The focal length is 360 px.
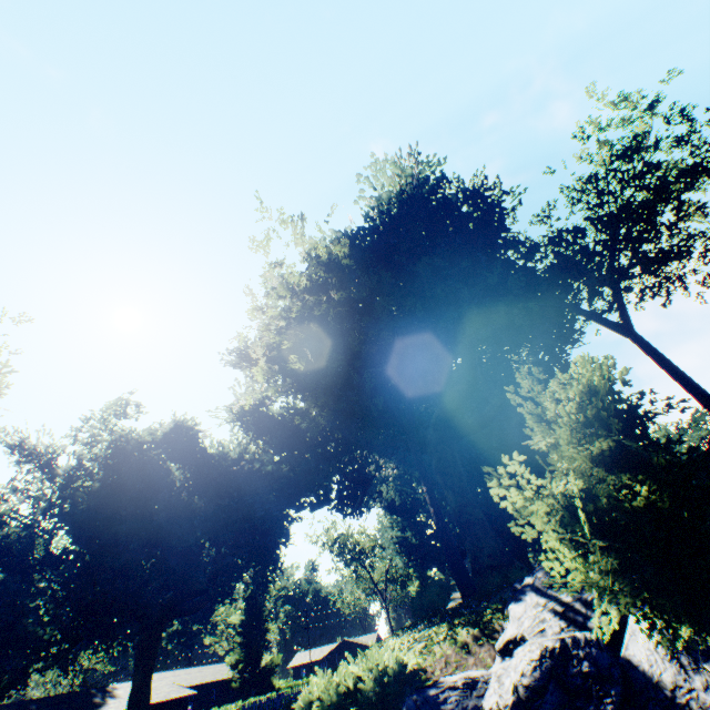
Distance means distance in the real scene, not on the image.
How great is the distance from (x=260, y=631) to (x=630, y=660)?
68.3 meters

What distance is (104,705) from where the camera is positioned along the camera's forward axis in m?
31.7

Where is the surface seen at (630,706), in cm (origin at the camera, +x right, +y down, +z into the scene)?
(429, 546, 552)

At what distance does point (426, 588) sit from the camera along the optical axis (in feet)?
53.4

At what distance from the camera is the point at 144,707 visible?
93.2ft

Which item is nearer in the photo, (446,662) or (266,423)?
(446,662)

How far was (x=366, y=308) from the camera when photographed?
22.6 m

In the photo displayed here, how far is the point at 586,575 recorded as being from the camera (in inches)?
161

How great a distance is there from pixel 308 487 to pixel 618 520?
24.6 metres

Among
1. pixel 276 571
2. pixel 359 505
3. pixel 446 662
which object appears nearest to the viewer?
pixel 446 662

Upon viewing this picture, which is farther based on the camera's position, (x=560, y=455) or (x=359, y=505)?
(x=359, y=505)

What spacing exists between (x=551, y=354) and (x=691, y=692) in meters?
25.1

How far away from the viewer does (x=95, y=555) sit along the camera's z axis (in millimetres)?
30031

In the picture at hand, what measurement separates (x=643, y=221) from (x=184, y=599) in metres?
42.3

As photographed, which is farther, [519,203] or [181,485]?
[181,485]

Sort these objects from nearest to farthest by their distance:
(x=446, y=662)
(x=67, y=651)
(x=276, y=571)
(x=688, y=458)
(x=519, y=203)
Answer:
(x=688, y=458), (x=446, y=662), (x=519, y=203), (x=67, y=651), (x=276, y=571)

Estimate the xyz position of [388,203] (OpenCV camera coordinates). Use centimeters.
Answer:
(200, -896, 2100)

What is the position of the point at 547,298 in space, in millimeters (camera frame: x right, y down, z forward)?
(11708, -3408, 21594)

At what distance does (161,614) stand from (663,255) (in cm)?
4444

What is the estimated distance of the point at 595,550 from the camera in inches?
150

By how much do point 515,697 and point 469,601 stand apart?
6.05 metres

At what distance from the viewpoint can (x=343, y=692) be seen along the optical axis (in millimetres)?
7793

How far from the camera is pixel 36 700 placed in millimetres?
30766
